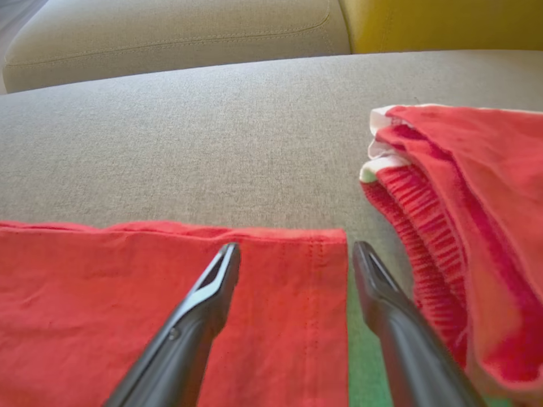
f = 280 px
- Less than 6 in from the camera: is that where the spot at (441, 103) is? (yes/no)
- no
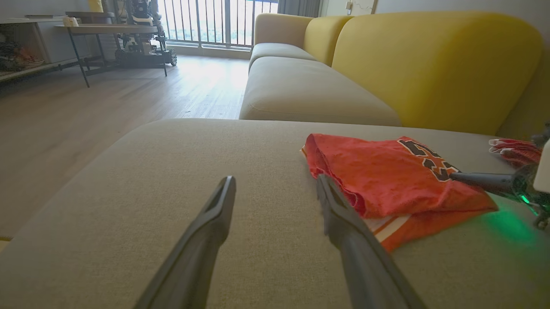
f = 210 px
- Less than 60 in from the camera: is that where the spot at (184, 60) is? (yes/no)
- no
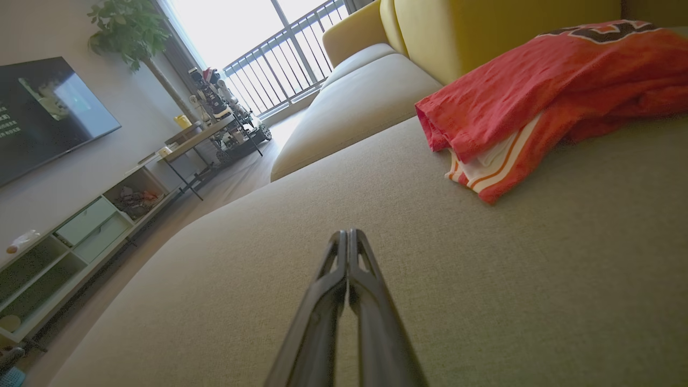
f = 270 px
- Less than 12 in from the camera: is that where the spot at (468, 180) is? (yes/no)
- yes
